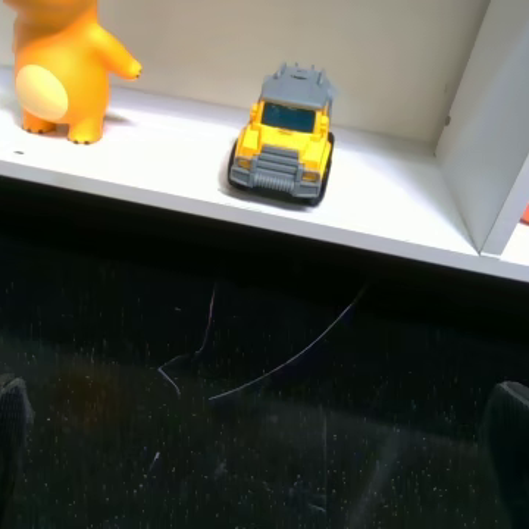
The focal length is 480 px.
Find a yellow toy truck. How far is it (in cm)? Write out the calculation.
Position in the image: (285, 132)
Edges: (248, 122), (332, 143)
Apparent span = √((332 - 248)² + (143 - 122)²) = 87 px
True span ≈ 5.3 cm
Depth = focal length · true span / apparent span = 480 · 5.3 / 87 = 29.2 cm
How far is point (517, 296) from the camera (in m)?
0.426
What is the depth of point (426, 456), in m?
0.276
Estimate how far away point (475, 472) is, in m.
0.271
